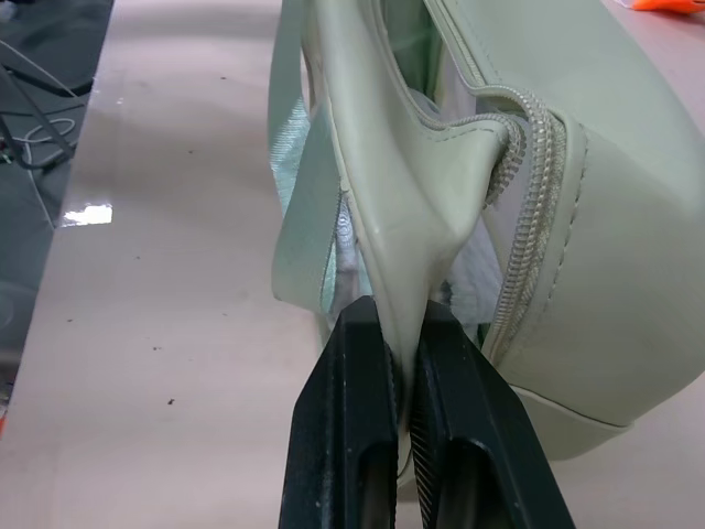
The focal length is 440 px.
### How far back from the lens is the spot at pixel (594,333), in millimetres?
88 mm.

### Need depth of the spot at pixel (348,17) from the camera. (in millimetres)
90 mm.

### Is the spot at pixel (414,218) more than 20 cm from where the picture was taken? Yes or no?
No.

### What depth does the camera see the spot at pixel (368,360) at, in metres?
0.065 m.

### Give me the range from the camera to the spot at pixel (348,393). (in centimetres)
6.2 cm.

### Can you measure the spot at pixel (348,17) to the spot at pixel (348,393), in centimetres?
7.6 cm.

